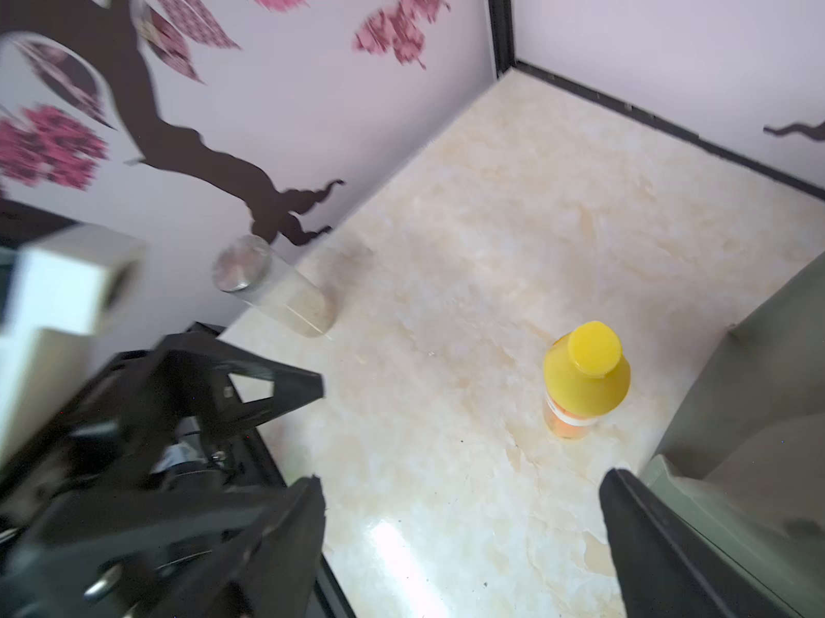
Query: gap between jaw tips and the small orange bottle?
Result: approximately 11.2 centimeters
